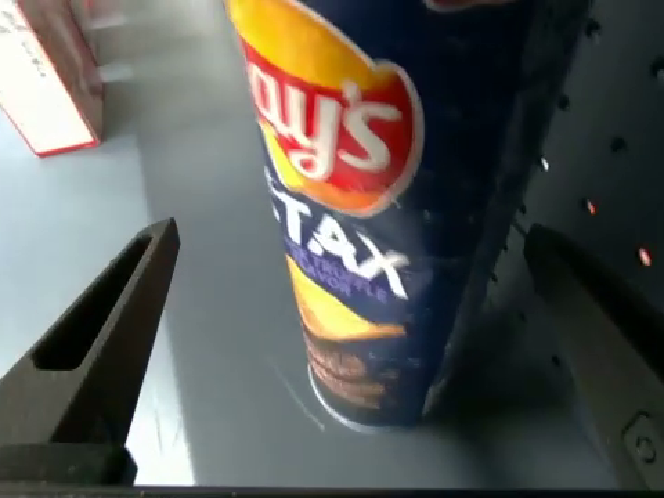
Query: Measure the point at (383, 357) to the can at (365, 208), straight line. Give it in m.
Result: ~0.067 m
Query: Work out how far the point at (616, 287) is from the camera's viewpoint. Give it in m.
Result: ~0.095 m
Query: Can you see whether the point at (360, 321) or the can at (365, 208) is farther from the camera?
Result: the point at (360, 321)
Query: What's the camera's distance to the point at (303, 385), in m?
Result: ~0.225 m
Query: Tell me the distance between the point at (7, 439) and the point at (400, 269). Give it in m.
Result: ~0.082 m
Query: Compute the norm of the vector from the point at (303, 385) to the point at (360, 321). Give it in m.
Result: ~0.104 m
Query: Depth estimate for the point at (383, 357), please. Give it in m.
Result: ~0.147 m
